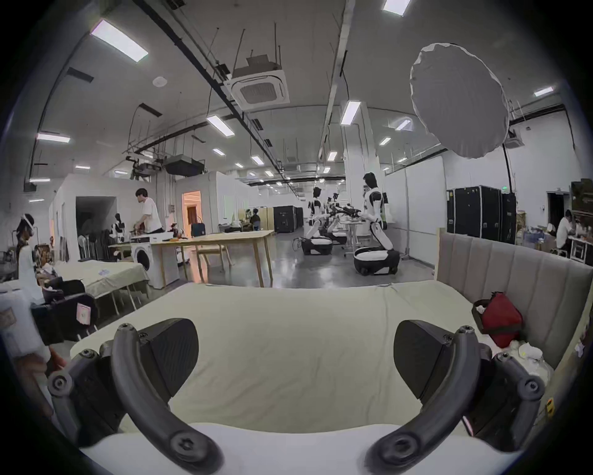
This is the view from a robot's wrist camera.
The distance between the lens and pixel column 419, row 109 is 3ft.
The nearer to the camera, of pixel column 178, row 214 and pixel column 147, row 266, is pixel column 147, row 266.
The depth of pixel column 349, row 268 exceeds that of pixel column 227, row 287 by 5ft.
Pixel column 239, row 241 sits 6ft from the camera.
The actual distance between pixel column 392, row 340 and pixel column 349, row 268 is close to 8ft.
